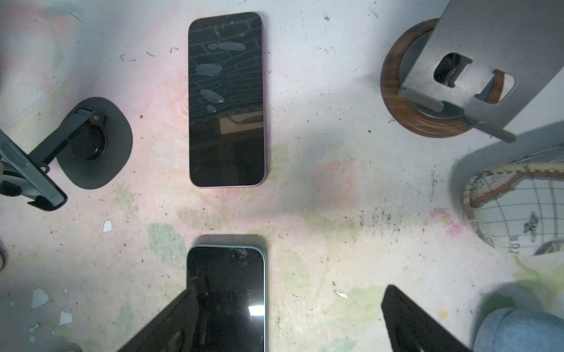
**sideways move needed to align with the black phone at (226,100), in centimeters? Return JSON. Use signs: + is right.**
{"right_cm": -5.2}

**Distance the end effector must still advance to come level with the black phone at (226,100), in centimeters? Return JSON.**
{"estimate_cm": 13.0}

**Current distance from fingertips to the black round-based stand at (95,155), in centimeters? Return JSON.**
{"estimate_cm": 22.4}

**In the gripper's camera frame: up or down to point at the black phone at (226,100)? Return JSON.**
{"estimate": "up"}

